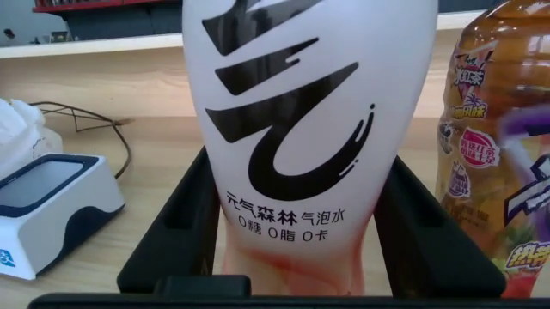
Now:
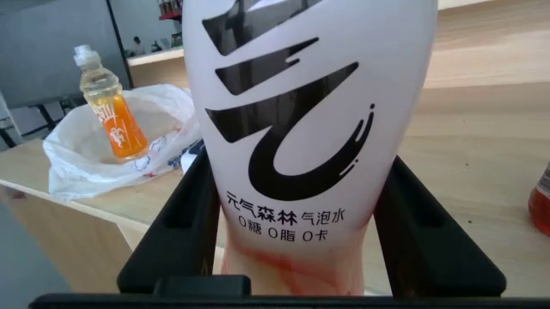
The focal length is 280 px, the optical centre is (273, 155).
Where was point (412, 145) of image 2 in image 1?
hidden
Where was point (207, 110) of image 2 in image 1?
on the gripper
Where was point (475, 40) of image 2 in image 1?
hidden
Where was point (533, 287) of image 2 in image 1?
out of view
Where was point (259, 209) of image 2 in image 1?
on the gripper
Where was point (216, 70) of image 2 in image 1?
on the gripper
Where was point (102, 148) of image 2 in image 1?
out of view
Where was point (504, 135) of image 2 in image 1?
hidden
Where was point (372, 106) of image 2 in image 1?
on the gripper
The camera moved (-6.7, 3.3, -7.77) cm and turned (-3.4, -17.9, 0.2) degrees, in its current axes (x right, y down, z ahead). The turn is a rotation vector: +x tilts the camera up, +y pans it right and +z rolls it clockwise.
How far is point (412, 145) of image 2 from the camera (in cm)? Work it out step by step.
Same point in image 1: hidden, so can't triangulate
Depth ≈ 40.4 cm
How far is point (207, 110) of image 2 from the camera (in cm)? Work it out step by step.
Same point in image 1: it moves with the camera, so can't triangulate
Depth ≈ 7.6 cm
